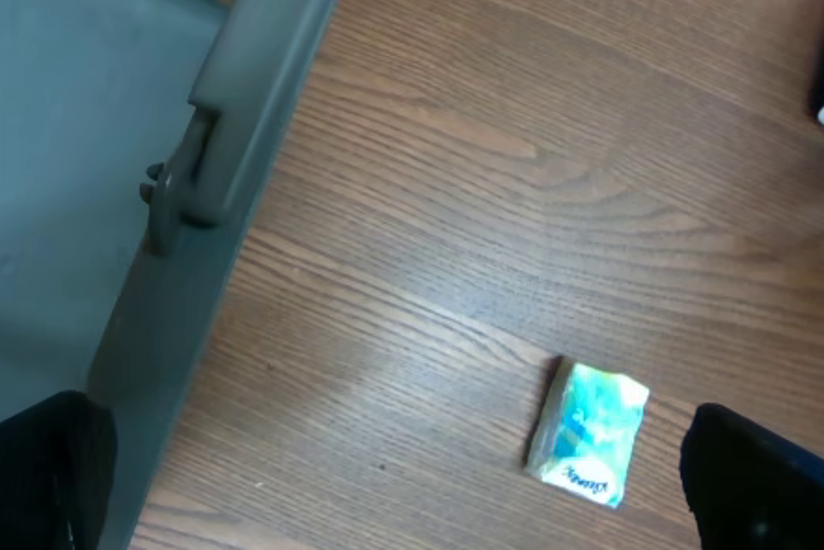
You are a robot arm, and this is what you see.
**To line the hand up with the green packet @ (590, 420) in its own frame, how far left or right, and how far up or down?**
Right by 11.6 centimetres, down by 18.9 centimetres

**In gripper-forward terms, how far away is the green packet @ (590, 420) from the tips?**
19.3 centimetres

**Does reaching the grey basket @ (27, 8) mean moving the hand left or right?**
Left

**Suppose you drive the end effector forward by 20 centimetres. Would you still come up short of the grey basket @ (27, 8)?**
Yes

